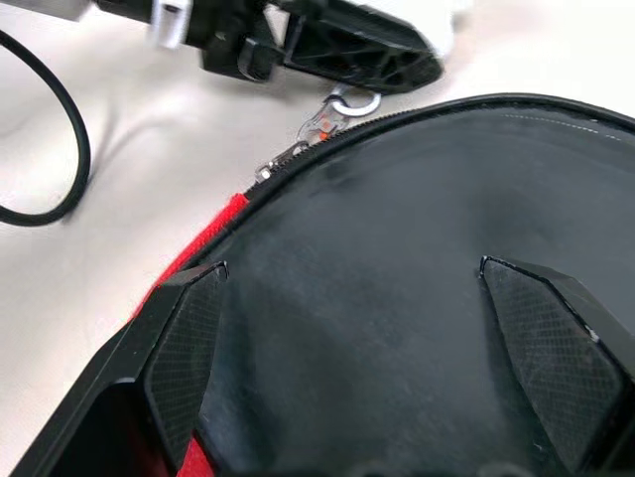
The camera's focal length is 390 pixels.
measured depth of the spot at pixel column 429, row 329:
10 centimeters.
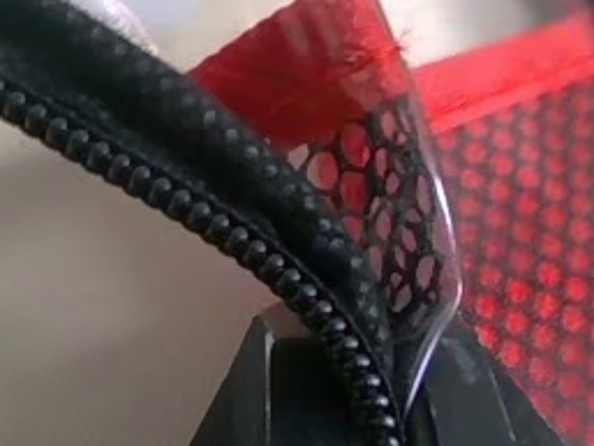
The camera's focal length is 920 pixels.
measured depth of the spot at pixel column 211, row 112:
6 centimeters.
